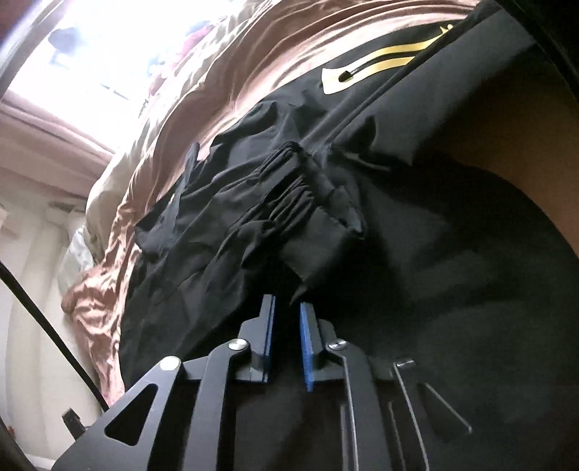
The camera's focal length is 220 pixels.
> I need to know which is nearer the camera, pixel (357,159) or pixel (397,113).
Pixel (397,113)
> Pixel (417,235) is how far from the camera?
4.2 inches
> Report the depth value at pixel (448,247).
3.8 inches
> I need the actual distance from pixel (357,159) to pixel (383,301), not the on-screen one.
3.3 inches
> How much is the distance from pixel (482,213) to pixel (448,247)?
1.1 inches
